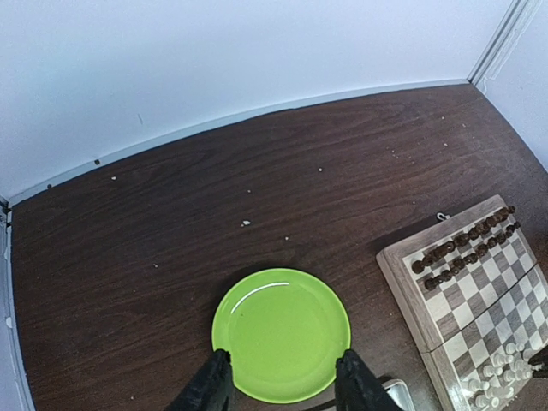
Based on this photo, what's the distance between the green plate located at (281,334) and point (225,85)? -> Around 36.2 centimetres.
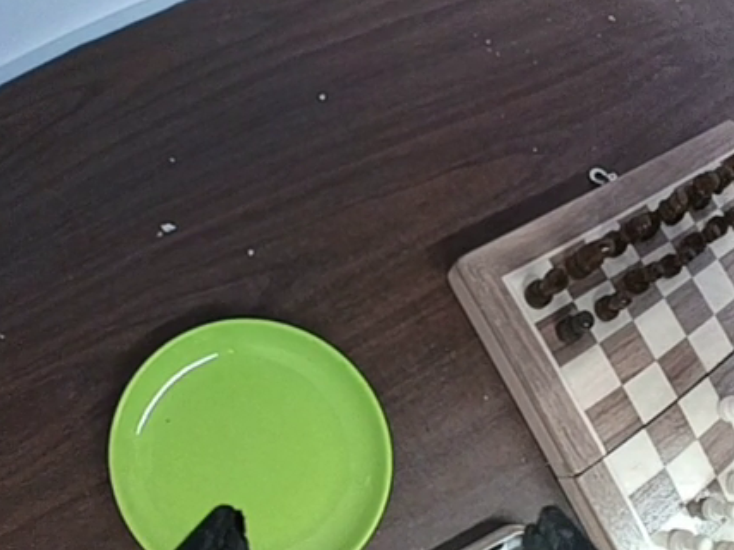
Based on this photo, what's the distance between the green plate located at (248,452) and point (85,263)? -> Around 15.2 centimetres.
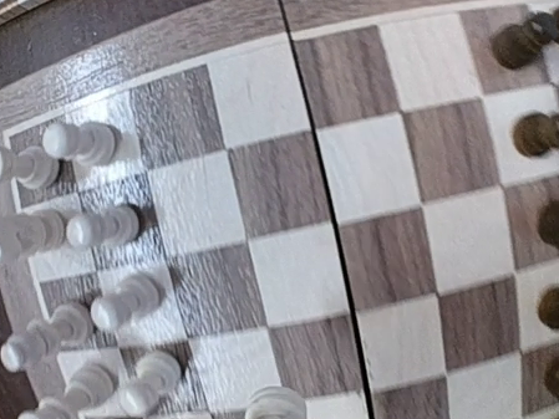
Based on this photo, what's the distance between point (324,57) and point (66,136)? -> Around 8.5 centimetres.
